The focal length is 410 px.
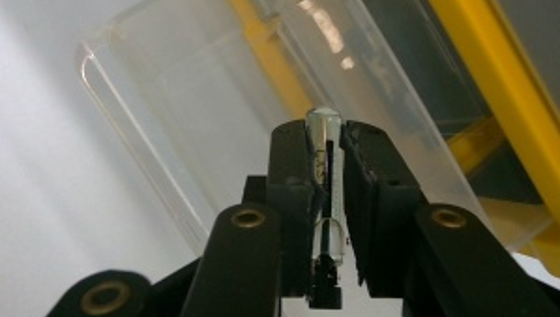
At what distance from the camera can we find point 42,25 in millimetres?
282

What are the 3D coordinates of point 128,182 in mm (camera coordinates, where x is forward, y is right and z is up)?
(295, -108, -17)

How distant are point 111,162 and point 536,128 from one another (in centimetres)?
26.4

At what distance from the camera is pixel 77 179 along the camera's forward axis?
28.9 cm

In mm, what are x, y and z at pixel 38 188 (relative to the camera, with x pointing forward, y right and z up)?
(284, -165, -20)

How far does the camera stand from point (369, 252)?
7.5 cm

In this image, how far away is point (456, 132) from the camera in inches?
9.12

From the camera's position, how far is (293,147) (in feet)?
0.285

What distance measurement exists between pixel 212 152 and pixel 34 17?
155 millimetres

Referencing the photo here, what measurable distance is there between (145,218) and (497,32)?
25.8 cm

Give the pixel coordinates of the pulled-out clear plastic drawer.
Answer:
(205, 94)

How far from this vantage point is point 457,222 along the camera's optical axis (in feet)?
0.230

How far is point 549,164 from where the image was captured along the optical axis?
4.37 inches

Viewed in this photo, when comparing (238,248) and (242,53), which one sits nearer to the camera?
(238,248)

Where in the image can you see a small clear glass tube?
[324, 188]

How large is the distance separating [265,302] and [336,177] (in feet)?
0.137

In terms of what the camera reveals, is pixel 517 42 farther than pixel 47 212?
No

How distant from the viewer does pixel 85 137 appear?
11.37 inches
